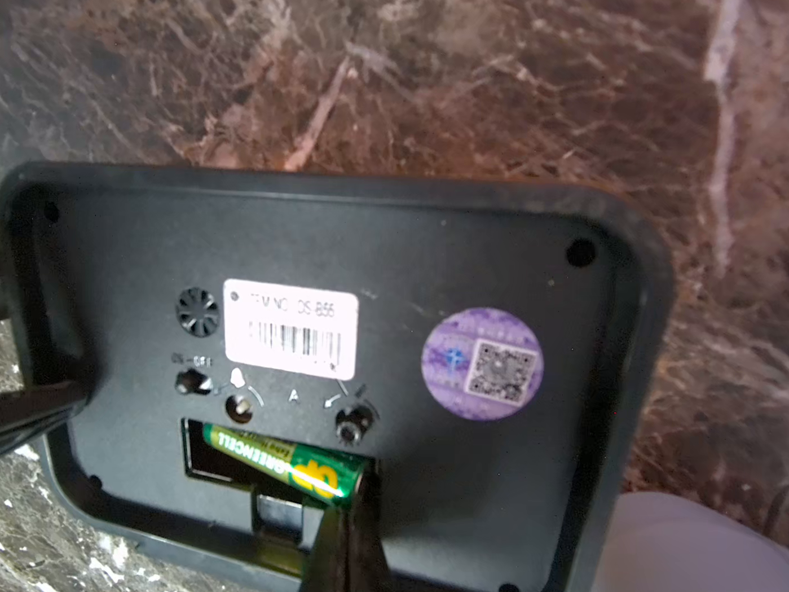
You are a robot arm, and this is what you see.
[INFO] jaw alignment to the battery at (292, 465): 1.3cm to the left, 1.5cm up
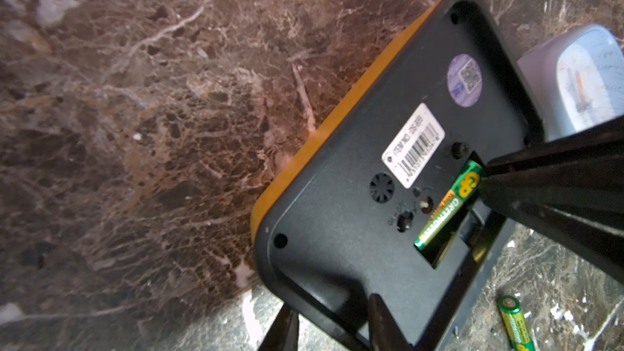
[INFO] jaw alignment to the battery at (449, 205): 5.4cm to the right, 2.7cm up
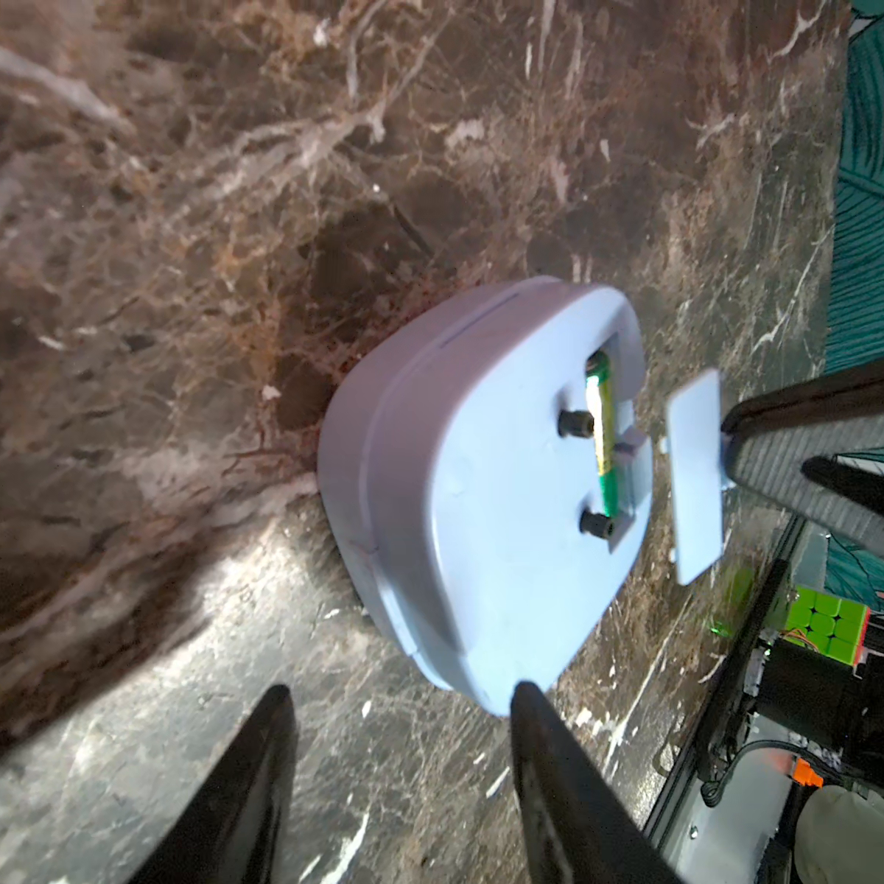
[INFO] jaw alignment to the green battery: 5.0cm to the right, 3.3cm up
